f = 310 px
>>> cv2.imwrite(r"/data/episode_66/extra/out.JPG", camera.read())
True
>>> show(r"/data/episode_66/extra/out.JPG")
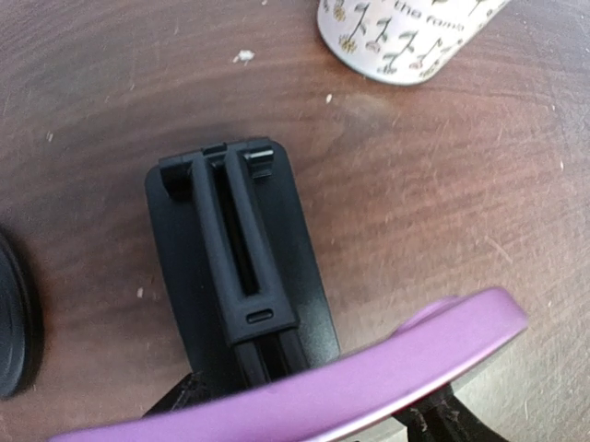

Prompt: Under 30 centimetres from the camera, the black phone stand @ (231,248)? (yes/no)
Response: yes

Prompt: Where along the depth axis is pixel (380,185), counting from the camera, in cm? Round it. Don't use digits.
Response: sixteen centimetres

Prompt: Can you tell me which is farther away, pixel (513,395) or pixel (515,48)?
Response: pixel (515,48)

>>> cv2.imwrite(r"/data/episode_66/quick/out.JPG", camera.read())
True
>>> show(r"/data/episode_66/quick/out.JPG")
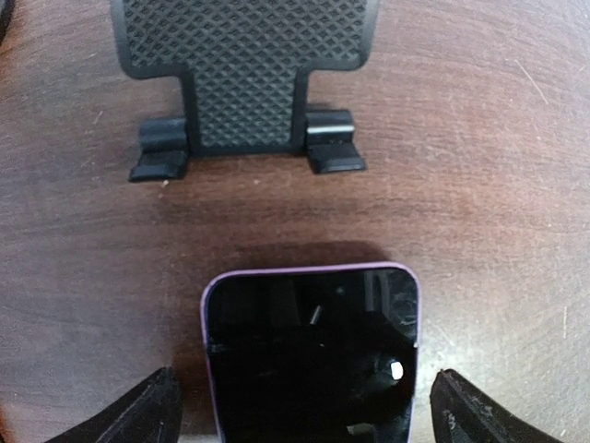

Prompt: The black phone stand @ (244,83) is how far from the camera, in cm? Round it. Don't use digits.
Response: eight centimetres

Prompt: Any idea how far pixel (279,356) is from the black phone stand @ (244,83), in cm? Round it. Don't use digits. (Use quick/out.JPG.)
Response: eight centimetres

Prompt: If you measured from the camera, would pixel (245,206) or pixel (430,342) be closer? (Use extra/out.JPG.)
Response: pixel (430,342)

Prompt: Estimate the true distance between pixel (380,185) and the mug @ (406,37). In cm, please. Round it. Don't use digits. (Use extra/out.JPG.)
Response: eight centimetres

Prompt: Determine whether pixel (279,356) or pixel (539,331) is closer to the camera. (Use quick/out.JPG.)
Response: pixel (279,356)

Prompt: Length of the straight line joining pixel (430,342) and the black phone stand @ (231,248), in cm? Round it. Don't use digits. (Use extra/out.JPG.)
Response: seven centimetres

